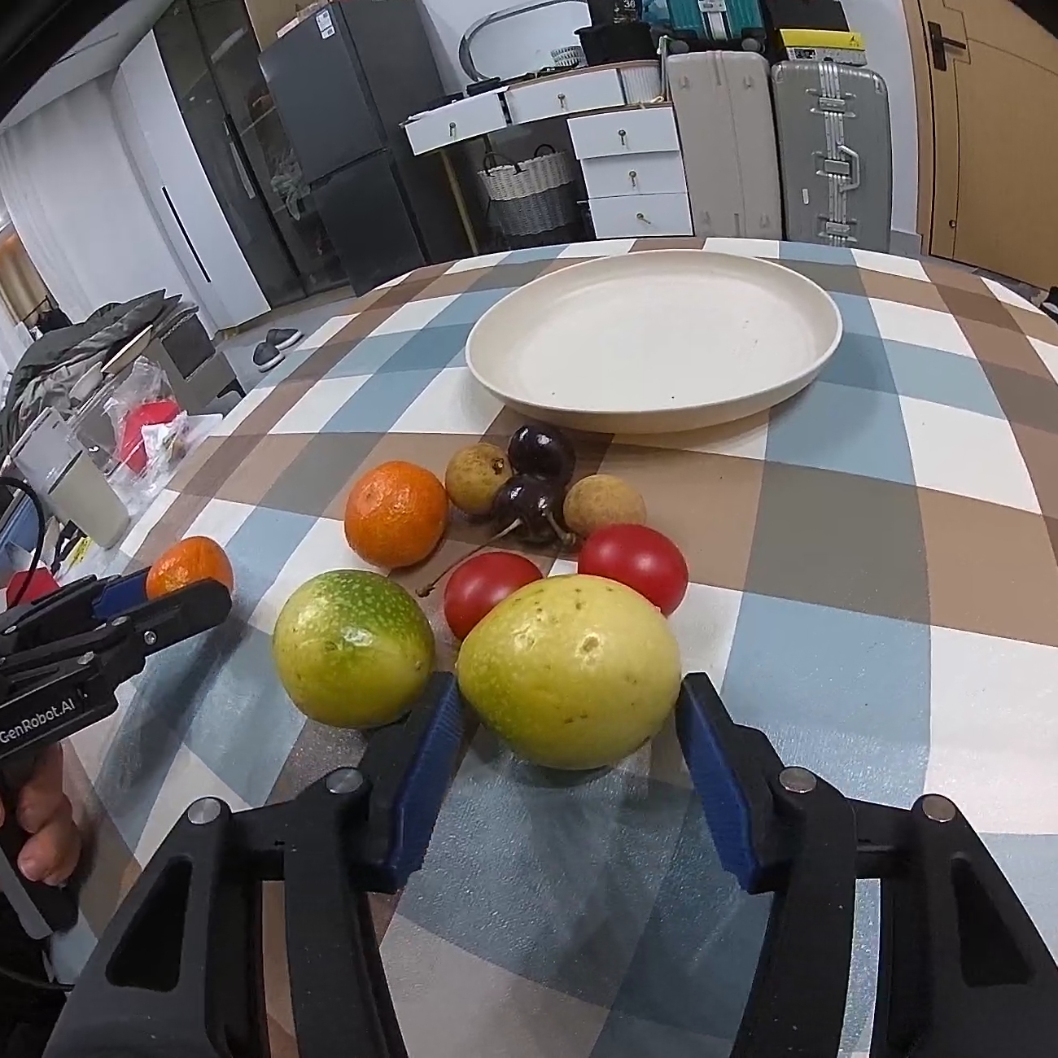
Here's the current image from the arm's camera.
[request] Sweeping across the picture rightward, which of the large yellow-green fruit @ column 570, row 672 or the mandarin @ column 188, row 566 gets touched last?
(a) the mandarin
(b) the large yellow-green fruit
[reply] b
[request] If the camera were pointing due north, would the green fruit @ column 352, row 648 be east or west of the mandarin @ column 188, row 566?
(a) east
(b) west
[reply] a
[request] Seen by the camera, which item is not farther left, the green fruit @ column 352, row 648 or the large yellow-green fruit @ column 570, row 672?
(a) the large yellow-green fruit
(b) the green fruit
[reply] a
